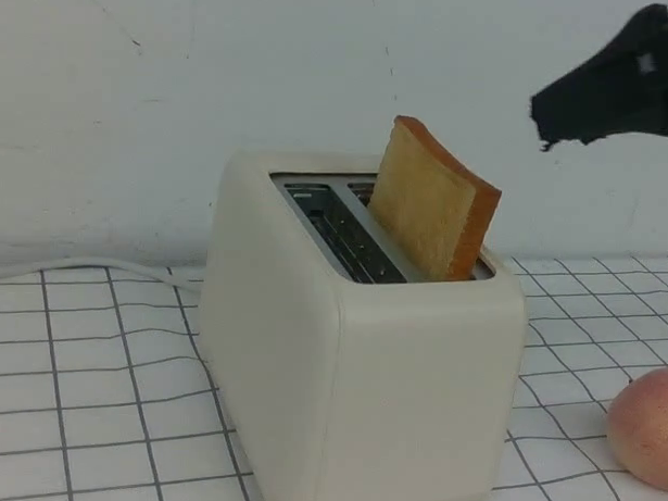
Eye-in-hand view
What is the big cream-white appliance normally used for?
Toasting bread
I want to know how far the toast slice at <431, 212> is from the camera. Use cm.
54.9 cm
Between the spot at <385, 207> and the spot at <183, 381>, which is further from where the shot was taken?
the spot at <183, 381>
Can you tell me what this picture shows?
A cream-white toaster with a slice of bread sticking out of one slot sits on a white surface with a dark grid pattern, with part of a rounded pinkish object to the right.
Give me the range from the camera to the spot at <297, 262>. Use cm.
52.6 cm
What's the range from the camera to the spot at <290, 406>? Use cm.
52.1 cm
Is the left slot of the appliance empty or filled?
The left slot looks empty.
